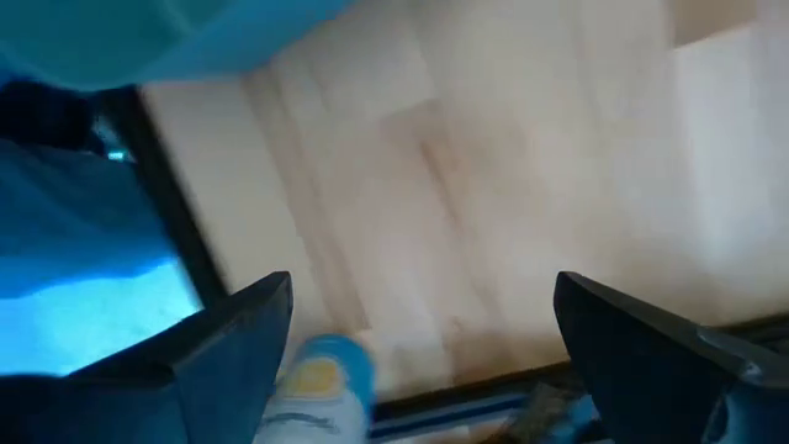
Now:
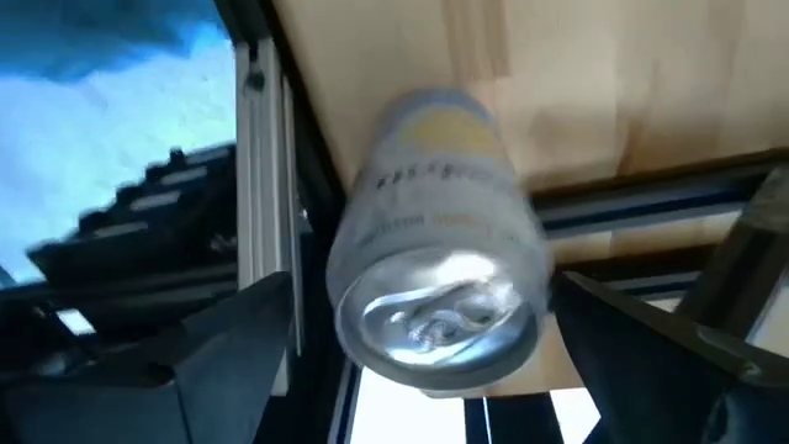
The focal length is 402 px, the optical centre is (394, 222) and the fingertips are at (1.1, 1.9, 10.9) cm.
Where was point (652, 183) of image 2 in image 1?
[472, 391]
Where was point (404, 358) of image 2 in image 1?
out of view
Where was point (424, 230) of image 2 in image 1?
out of view
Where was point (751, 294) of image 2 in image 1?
out of view
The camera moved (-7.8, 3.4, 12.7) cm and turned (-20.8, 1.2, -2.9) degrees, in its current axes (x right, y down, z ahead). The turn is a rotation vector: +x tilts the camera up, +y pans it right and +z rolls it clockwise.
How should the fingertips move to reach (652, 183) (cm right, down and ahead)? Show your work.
In image 1: (472, 391)
Lens distortion: small
With the camera's turn undone = (472, 391) rotated by (20.8, -1.2, 2.9) degrees = (453, 239)
Parallax in x = 453 - 652 = -199 px
Pixels from centre = 453 - 394 = 59 px
Depth = (focal length * move right - pixels from centre * move ahead) / parallax = (402 * (-7.8) - 59 * 12.7) / (-199) = (-3135.6 - 749.3) / (-199) = -3884.9 / (-199) = 19.5 cm
Right of the camera: about 12.7 cm
Down from the camera: about -1.9 cm
From the fingertips = (right, down, depth) - fingertips = (12.7, -1.9, 19.5) - (1.1, 1.9, 10.9) = (11.6, -3.8, 8.6) cm
Between the fingers? no
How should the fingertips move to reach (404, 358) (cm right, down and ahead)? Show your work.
In image 1: out of view, so can't triangulate
Estimated depth: about 11.6 cm
Right of the camera = (x - centre x) * depth / focal length = (404 - 394) * 11.6 / 402 = 0.3 cm
Down from the camera = (y - centre y) * depth / focal length = (358 - 222) * 11.6 / 402 = 3.9 cm
From the fingertips = (right, down, depth) - fingertips = (0.3, 3.9, 11.6) - (1.1, 1.9, 10.9) = (-0.8, 2.0, 0.7) cm
Between the fingers? no
